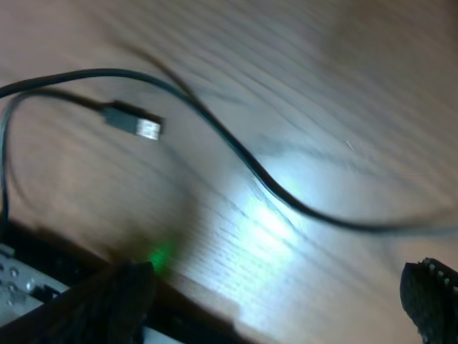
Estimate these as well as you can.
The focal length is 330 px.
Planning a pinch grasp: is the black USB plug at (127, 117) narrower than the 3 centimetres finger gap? Yes.
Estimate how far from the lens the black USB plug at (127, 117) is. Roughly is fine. 22 centimetres.
